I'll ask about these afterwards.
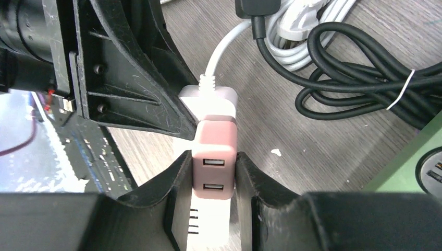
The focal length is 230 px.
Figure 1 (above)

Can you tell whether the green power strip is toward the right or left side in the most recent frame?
Right
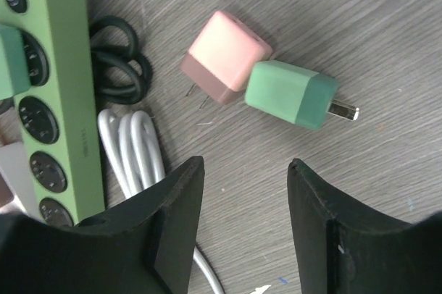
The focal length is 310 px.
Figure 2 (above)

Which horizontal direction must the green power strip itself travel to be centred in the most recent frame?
Right
